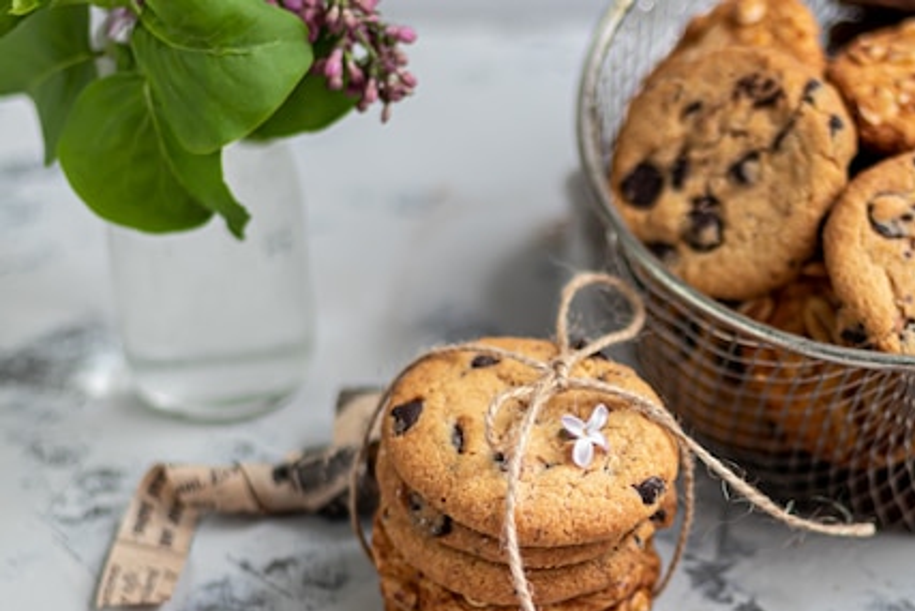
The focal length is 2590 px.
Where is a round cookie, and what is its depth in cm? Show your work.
Location: (547, 468)
Edge pixels: (388, 410), (673, 485)
Size in the image = √((673 − 388)² + (485 − 410)²) = 295 px
Physical size ≈ 7.0 cm
Depth = focal length × physical size ÷ size in the image = 2590 × 7.0 ÷ 295 = 61.5 cm
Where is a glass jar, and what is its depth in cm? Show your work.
Location: (221, 299)
Edge pixels: (176, 414), (279, 142)
Size in the image = √((279 − 176)² + (414 − 142)²) = 291 px
Physical size ≈ 7.9 cm
Depth = focal length × physical size ÷ size in the image = 2590 × 7.9 ÷ 291 = 70.3 cm
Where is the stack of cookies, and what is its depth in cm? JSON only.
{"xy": [551, 519], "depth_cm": 60.2}
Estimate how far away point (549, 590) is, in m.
0.618
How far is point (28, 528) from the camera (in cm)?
68.4
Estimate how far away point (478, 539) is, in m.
0.614
